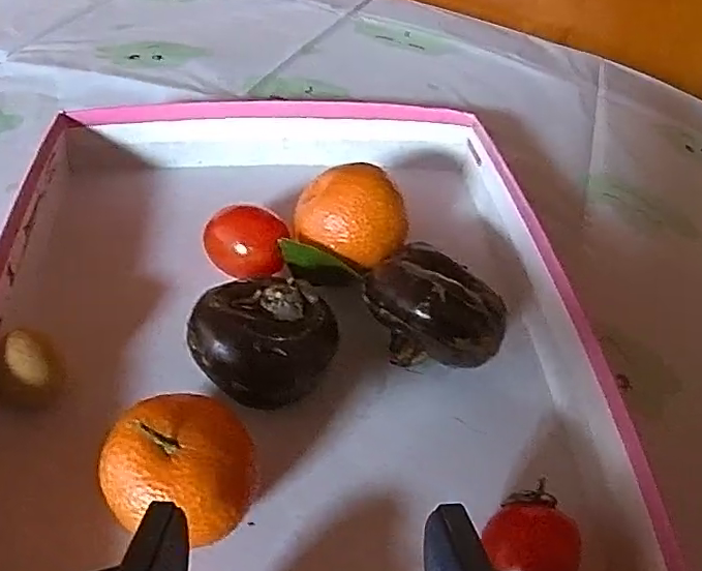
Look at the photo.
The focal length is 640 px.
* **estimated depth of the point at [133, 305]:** 20.9 cm
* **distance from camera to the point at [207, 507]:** 13.4 cm
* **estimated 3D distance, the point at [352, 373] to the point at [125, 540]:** 8.7 cm
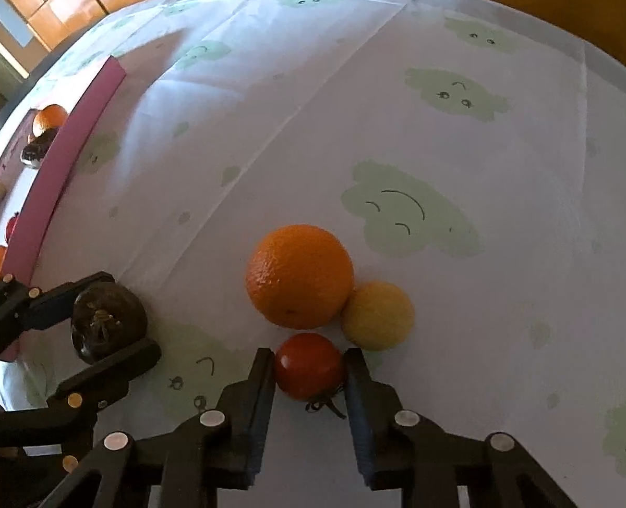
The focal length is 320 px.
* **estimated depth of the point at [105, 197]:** 18.5 cm
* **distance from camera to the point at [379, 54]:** 19.1 cm
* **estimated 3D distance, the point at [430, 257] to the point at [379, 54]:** 15.3 cm
